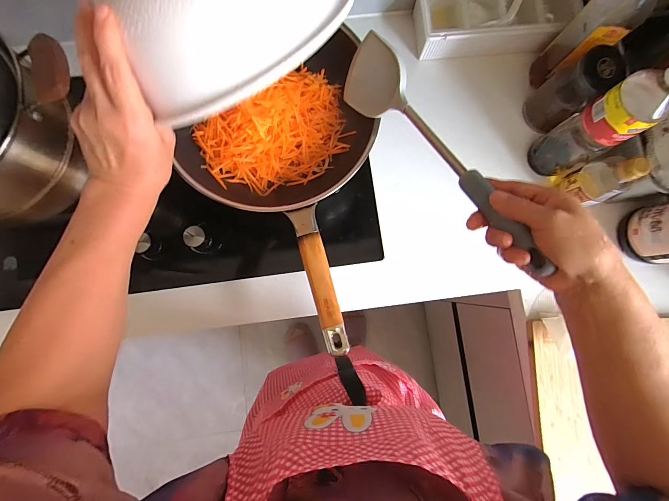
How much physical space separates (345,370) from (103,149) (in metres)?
0.409

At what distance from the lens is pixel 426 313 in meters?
1.319

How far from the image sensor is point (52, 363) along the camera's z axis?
242 mm

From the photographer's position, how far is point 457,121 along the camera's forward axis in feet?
2.249

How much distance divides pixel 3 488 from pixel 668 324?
91.2cm

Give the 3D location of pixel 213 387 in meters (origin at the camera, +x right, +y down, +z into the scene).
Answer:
(-0.506, 0.573, 1.330)

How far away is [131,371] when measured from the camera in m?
1.352

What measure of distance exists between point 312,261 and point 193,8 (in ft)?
0.939

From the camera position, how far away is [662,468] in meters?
0.250

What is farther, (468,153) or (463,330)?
(463,330)

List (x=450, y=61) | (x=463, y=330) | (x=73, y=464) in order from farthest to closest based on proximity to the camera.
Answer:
(x=463, y=330) → (x=450, y=61) → (x=73, y=464)

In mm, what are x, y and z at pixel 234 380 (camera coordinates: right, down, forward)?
(-422, 548, 1340)

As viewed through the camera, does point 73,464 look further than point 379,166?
No

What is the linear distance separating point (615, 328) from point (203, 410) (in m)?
1.428

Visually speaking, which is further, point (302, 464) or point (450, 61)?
point (450, 61)

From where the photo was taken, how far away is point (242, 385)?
133.9 cm

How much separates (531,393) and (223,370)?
1145 millimetres

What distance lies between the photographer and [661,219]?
1.817ft

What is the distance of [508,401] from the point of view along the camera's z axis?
72.5cm

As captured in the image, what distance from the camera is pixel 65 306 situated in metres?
0.253

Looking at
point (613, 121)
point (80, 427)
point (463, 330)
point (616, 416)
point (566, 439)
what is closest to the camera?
point (80, 427)

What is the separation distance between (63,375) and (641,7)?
86.7 cm

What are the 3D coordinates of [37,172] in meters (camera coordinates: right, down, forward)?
(-0.408, -0.107, 0.436)
